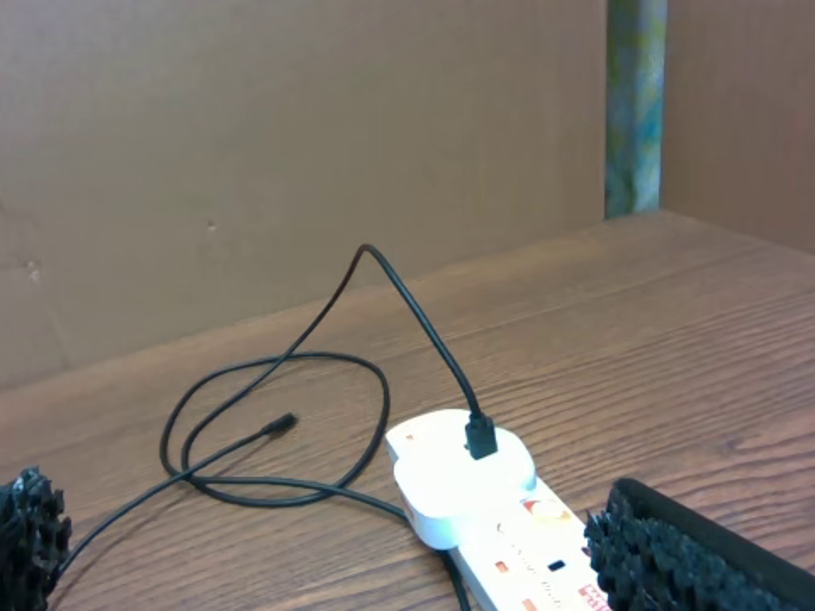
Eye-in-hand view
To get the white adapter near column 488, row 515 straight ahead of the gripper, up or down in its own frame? down
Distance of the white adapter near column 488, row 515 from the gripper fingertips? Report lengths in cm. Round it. 20
